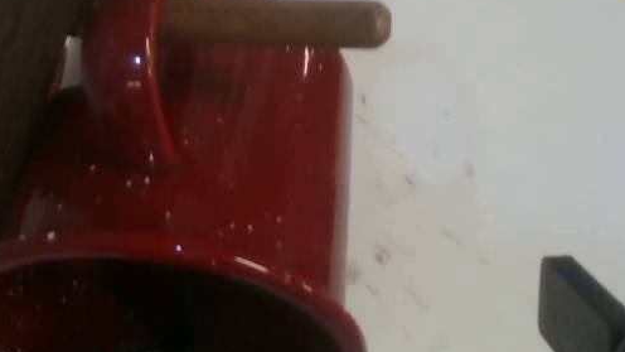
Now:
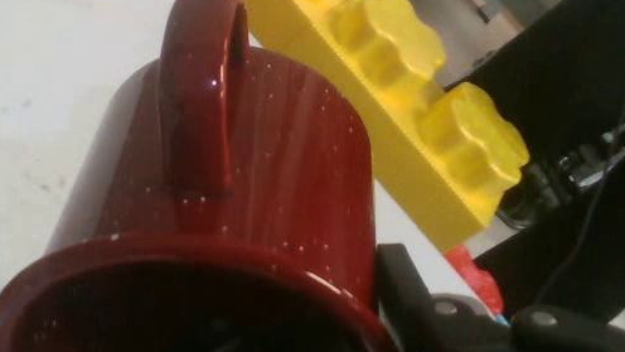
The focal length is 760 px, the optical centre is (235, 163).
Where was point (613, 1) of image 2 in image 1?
out of view
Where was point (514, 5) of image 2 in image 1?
out of view
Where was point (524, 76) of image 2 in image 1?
out of view
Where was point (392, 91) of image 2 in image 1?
out of view
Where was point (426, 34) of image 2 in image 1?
out of view
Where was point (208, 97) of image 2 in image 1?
moved
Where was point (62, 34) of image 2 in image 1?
out of view
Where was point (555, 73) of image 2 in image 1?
out of view
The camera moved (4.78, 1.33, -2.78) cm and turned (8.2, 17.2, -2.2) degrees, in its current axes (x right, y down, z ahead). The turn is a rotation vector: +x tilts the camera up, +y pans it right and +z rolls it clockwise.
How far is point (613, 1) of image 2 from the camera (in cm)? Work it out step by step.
Same point in image 1: out of view, so can't triangulate
Estimated depth ≈ 93.5 cm
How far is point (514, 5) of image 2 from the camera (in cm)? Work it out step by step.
Same point in image 1: out of view, so can't triangulate
Estimated depth ≈ 108.7 cm
